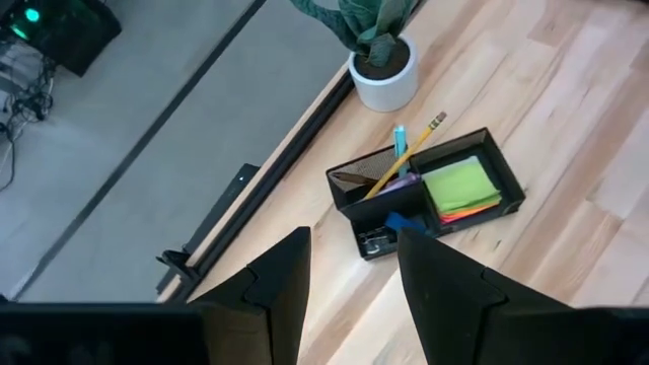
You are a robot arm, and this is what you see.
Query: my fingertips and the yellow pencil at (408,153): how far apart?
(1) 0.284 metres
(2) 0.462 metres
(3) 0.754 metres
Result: 1
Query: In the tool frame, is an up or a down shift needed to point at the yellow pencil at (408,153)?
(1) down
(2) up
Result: 1
